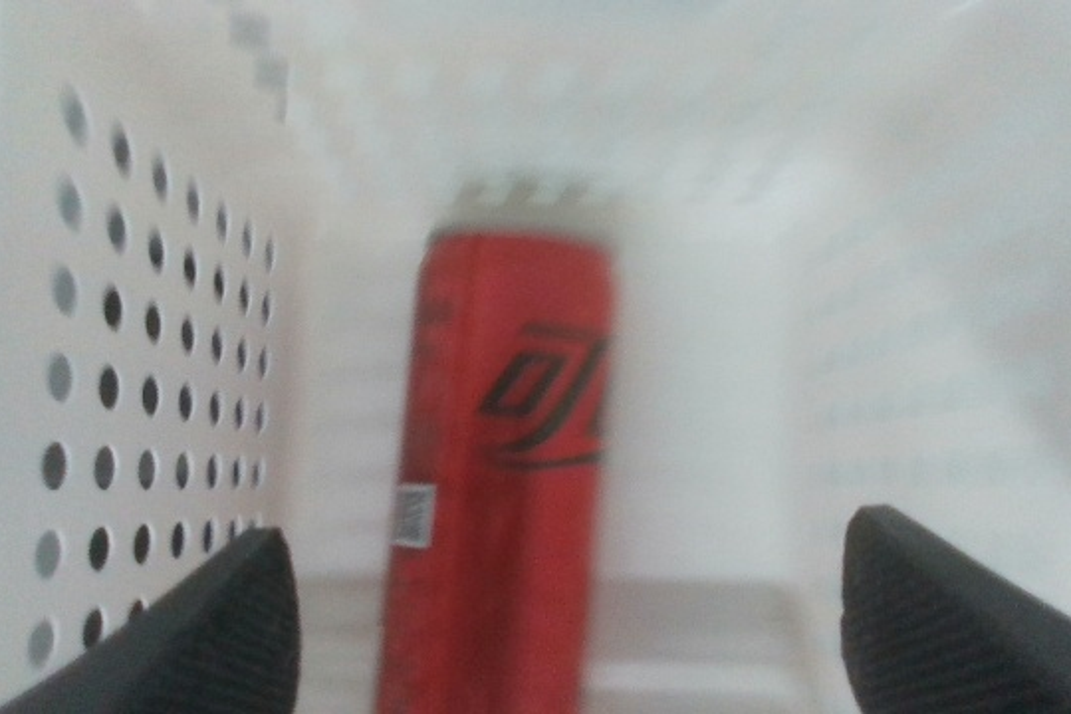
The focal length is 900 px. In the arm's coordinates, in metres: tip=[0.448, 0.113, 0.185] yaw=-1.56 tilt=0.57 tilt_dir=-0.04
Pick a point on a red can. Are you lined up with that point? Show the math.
Red can: at (506, 486)
Where the gripper would land: (555, 566)
Gap right in the image ≈ -0.012 m
Gap up in the image ≈ 0.021 m
Image right, in the arm's axes = (cos(yaw), sin(yaw)) = (cos(-1.56), sin(-1.56)) = (0.011, -1.000)
Image up, in the arm's axes = (-sin(yaw), cos(yaw)) = (1.000, 0.011)
Move = gap right · image right + gap up · image up = -0.012 · (0.011, -1.000) + 0.021 · (1.000, 0.011) = (0.021, 0.012) m
Goal = tip + move = (0.448, 0.113) + (0.021, 0.012) = (0.469, 0.125) m
Length of the move = √(0.021² + 0.012²) = 0.024 m
Lined up (within 0.02 m)? 0.024 ≥ 0.02, so no
